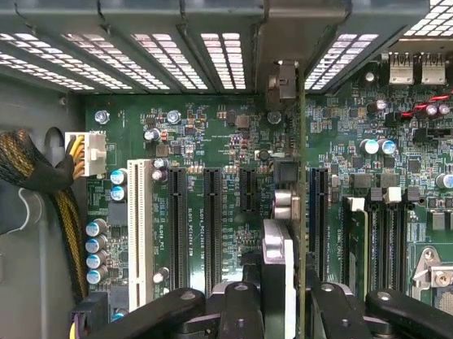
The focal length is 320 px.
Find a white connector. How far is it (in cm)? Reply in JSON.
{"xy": [94, 141], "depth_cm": 17.0}
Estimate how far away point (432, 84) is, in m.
0.176
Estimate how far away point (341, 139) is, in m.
0.187
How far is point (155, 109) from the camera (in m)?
0.186
